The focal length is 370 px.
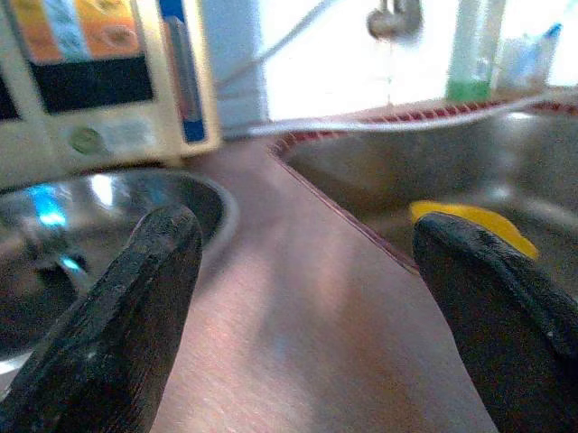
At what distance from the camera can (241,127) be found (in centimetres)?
41.7

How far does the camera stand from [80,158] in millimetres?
261

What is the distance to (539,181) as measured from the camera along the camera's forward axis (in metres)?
0.498

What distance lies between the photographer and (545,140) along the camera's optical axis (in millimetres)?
483

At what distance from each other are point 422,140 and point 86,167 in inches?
14.95

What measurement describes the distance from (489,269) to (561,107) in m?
0.543

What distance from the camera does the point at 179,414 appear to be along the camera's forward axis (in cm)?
12.0

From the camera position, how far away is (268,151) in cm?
35.8

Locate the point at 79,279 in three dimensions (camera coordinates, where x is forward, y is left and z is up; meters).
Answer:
(0.182, 0.107, -0.032)

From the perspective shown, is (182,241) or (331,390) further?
(331,390)

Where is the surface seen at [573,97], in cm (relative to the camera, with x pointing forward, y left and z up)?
(49.3, -39.2, 16.5)

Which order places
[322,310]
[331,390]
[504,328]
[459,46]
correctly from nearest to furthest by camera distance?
[504,328]
[331,390]
[322,310]
[459,46]

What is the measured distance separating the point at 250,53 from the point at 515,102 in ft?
1.207

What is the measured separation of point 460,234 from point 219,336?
0.345 ft

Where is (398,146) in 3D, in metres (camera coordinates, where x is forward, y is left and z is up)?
(0.451, -0.136, 0.088)

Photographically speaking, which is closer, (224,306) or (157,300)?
(157,300)

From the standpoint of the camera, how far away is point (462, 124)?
469 millimetres

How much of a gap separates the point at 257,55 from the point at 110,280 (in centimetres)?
42.3

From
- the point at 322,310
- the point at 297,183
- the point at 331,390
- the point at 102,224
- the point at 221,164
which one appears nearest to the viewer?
the point at 331,390

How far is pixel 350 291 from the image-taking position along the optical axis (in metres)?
0.170

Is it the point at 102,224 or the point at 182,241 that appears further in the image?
the point at 102,224

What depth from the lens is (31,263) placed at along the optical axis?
0.637 feet

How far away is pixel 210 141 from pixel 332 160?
17.0 cm
